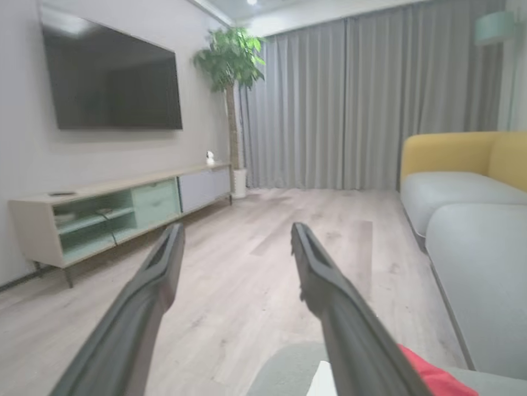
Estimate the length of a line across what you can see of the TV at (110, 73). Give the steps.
Real size: about 71.3 cm
Edge pixels: (110, 128), (111, 29)
Size in pixels = sqrt((111 - 110)^2 + (128 - 29)^2) = 99 px
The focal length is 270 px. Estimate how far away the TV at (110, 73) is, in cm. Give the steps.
Depth = focal length * real size / size in pixels = 270 * 71.3 / 99 = 194.5 cm
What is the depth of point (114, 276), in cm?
160.7
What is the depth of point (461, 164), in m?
2.259
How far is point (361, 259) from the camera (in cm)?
157.9
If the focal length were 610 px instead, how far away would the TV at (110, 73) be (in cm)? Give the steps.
Depth = focal length * real size / size in pixels = 610 * 71.3 / 99 = 439.3 cm
